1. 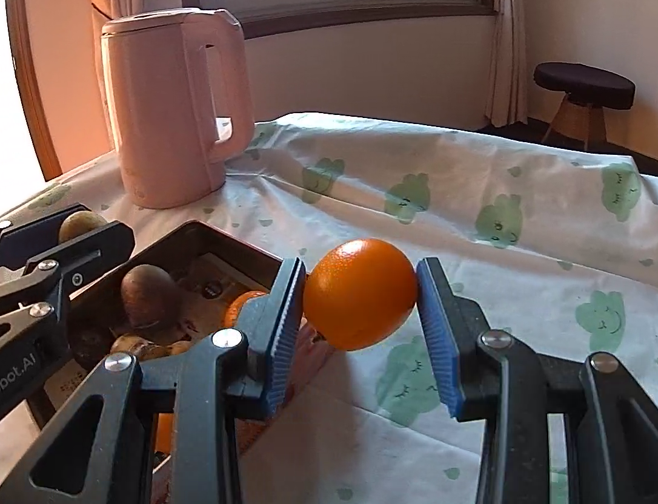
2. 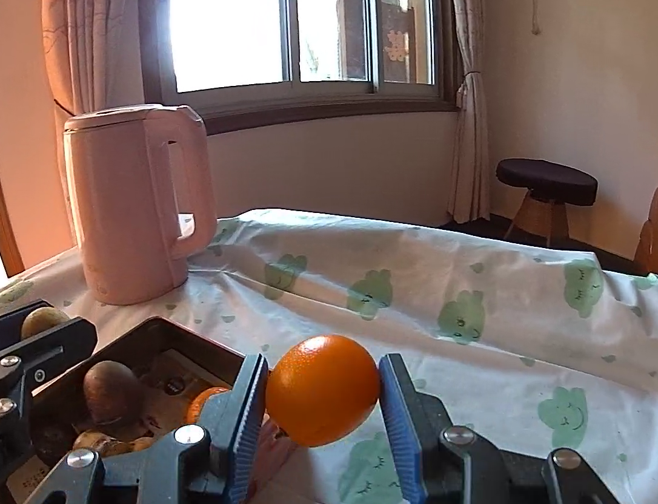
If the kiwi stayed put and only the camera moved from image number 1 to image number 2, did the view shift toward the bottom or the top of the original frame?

the top

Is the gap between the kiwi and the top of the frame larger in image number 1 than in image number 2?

no

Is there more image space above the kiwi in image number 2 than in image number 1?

yes

